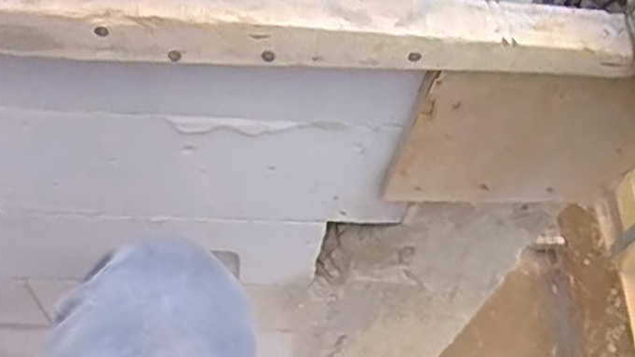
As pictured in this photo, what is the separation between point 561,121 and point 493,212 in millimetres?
190

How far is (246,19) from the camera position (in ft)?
1.555

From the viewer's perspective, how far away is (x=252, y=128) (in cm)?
63.5

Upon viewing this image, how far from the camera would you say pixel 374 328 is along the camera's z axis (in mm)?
1115

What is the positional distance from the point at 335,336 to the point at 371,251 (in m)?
0.311

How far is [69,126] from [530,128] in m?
0.421

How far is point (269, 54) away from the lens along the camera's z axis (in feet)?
1.648

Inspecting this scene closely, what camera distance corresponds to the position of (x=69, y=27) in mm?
467

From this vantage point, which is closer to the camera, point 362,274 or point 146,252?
point 146,252

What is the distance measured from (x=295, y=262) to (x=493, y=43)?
1.556ft

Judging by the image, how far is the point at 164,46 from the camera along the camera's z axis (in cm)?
49.5

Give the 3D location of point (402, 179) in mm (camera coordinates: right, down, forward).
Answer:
(84, 2, 694)

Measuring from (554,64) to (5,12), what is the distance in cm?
38.0

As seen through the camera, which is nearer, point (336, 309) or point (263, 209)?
point (263, 209)

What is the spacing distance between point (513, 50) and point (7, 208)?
57.4 centimetres

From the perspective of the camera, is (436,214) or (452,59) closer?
(452,59)

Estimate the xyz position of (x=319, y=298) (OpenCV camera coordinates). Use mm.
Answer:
(3, 177, 1009)

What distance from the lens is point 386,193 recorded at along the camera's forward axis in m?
0.722

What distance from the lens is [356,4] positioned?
49.0cm

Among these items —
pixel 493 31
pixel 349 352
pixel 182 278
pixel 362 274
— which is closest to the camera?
pixel 182 278

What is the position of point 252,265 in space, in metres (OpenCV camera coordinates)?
(-0.086, 0.115, 0.910)

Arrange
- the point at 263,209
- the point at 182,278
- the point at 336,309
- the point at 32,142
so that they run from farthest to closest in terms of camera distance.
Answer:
the point at 336,309, the point at 263,209, the point at 32,142, the point at 182,278

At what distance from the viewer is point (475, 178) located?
69.6 cm
